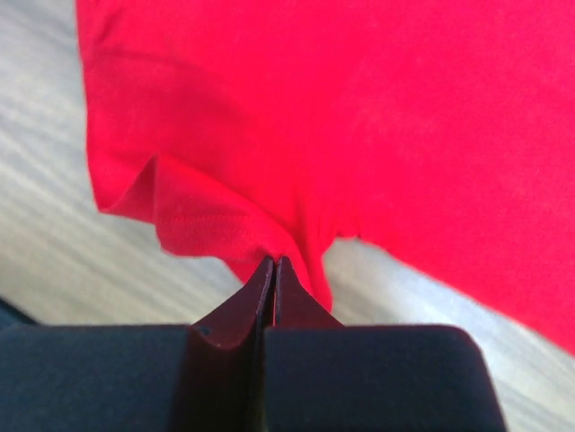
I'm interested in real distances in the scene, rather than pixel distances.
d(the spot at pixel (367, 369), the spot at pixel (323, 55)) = 19.8 cm
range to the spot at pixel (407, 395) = 3.0 cm
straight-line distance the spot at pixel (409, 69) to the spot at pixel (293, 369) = 20.2 cm
